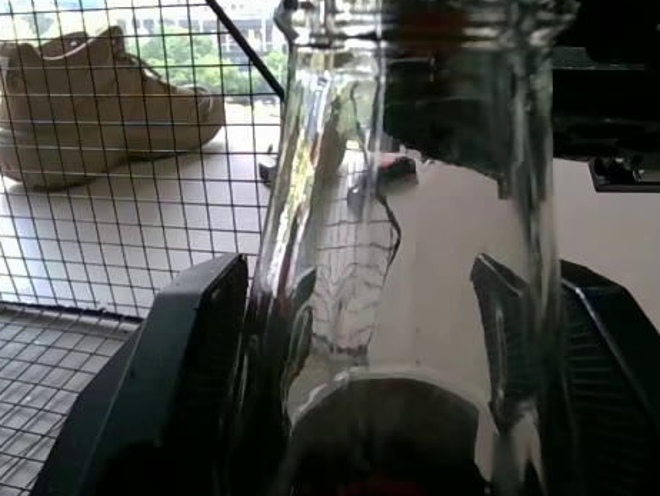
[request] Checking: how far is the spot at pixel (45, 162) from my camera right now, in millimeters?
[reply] About 495 mm
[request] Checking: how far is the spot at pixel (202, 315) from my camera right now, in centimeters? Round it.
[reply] About 7 cm
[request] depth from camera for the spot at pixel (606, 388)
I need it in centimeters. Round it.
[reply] About 7 cm
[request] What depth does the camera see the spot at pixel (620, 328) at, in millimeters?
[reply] About 69 mm
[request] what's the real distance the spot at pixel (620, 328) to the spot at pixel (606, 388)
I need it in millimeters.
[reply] About 8 mm
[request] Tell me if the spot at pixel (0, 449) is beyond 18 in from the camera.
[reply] No
